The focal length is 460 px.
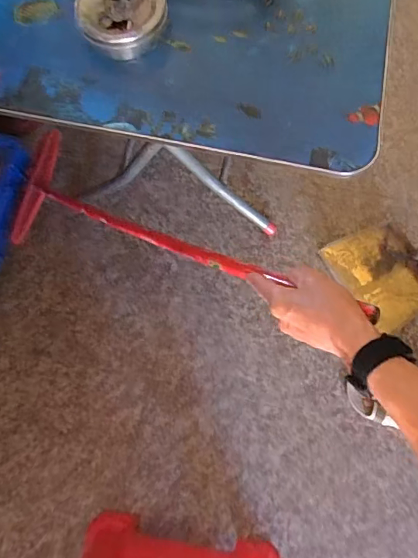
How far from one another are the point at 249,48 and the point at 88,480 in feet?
3.307

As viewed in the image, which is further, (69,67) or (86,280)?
(86,280)

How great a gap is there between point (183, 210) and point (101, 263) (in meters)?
0.266

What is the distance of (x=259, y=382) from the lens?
3.968 feet

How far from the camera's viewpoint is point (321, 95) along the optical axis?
0.592 metres

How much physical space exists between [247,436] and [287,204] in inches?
23.60

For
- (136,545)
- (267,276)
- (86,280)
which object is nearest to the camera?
(267,276)

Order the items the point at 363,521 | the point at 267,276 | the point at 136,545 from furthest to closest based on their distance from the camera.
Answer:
the point at 363,521, the point at 136,545, the point at 267,276

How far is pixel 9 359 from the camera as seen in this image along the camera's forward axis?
1.239 meters

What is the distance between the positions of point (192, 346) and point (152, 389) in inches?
5.36

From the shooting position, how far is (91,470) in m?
1.178

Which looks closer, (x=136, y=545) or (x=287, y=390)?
(x=136, y=545)

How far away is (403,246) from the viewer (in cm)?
125.6

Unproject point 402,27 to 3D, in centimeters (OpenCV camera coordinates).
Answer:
(64.9, -83.5, 137.9)

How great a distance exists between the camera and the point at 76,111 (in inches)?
23.35

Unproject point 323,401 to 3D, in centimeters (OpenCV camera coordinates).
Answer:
(28.4, 28.6, 120.4)

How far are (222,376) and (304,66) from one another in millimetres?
809

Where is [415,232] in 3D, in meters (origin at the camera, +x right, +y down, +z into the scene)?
(0.573, -0.133, 1.256)

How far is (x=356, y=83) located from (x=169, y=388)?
0.859 metres

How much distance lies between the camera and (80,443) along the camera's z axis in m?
1.192

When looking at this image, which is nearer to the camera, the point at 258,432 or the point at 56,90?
the point at 56,90

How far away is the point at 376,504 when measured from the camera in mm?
1150

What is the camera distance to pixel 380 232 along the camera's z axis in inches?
49.88
